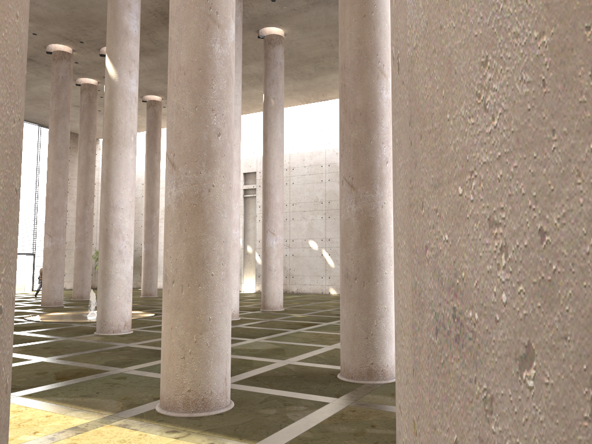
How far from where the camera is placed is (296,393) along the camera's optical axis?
21.3ft

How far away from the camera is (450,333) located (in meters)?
1.15

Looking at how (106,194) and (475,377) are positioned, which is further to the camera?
(106,194)

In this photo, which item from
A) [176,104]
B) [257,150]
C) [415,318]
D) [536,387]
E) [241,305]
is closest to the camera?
[536,387]

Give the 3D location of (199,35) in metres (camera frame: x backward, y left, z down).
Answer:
(-5.90, 1.11, -2.15)

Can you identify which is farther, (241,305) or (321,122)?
(321,122)

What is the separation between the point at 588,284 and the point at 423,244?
1.18ft

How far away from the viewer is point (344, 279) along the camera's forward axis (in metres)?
7.43

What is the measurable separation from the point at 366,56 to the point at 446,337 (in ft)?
22.7

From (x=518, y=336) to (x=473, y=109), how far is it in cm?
50

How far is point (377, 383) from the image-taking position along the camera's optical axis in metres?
7.06

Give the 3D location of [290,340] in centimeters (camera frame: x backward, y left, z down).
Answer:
(-1108, 12, 257)

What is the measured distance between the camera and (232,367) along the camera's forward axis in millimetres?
8132

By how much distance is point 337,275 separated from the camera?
28.3 meters

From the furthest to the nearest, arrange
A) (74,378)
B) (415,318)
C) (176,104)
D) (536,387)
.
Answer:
(74,378) > (176,104) > (415,318) > (536,387)

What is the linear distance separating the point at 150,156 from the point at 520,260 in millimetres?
27137

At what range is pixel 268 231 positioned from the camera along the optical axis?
18.7m

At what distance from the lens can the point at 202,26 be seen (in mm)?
5916

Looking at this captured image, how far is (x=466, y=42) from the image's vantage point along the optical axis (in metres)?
1.16

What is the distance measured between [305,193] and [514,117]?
2865 centimetres

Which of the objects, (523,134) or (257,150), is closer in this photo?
(523,134)

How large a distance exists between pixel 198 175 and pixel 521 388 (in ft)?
16.6

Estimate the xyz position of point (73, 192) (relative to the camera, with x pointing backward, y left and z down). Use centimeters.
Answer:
(-3432, 1492, -195)
